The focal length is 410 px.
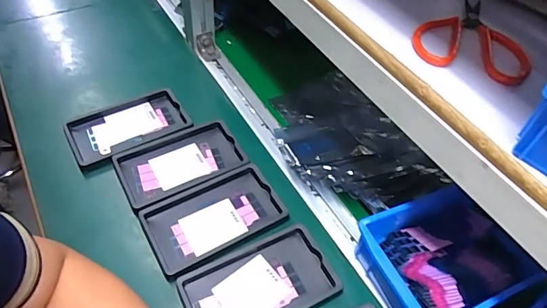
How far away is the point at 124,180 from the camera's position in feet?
1.734

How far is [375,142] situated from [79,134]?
0.408 m

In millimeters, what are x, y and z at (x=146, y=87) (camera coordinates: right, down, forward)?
(-195, -102, 636)

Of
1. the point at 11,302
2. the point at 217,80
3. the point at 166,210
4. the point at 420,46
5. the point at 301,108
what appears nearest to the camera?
the point at 11,302

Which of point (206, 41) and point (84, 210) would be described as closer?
point (84, 210)

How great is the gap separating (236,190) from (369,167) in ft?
0.572

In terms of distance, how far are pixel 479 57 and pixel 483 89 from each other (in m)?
0.032

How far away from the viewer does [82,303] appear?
0.350 metres

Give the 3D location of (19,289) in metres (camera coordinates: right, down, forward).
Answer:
(-0.192, 0.102, 0.313)

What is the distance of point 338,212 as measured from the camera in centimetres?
53.5

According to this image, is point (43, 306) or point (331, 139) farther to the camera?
point (331, 139)

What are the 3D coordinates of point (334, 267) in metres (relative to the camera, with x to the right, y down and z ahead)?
(0.069, 0.130, 0.473)

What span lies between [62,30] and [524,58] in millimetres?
693

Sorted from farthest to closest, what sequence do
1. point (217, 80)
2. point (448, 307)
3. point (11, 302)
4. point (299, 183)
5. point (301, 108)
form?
1. point (217, 80)
2. point (301, 108)
3. point (299, 183)
4. point (448, 307)
5. point (11, 302)

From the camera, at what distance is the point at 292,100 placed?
2.138 feet

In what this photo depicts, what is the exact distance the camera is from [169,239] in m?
0.483

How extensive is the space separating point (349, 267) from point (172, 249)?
206mm

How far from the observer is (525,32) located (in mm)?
441

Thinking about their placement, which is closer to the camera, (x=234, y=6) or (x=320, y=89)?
(x=320, y=89)

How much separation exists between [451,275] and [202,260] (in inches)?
10.88

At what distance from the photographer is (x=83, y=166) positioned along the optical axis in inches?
20.96

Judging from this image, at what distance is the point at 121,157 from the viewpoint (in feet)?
1.769

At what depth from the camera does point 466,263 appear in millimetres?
466
